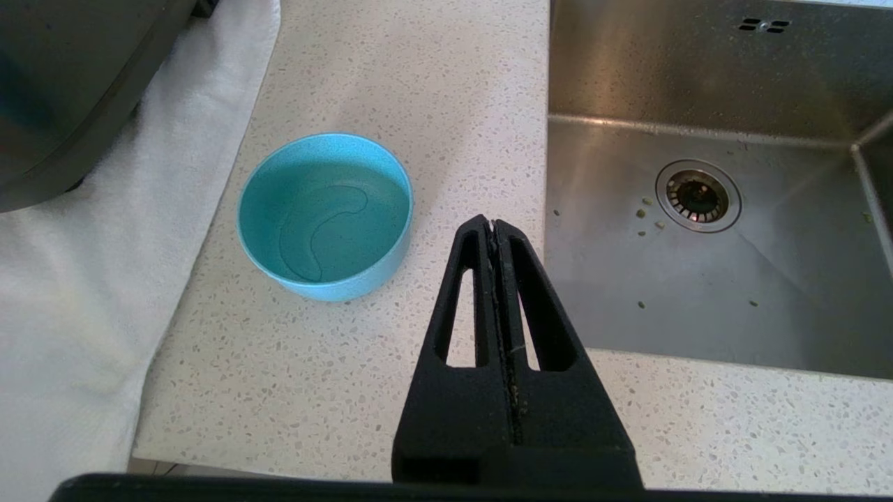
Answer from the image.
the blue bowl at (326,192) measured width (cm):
11.4
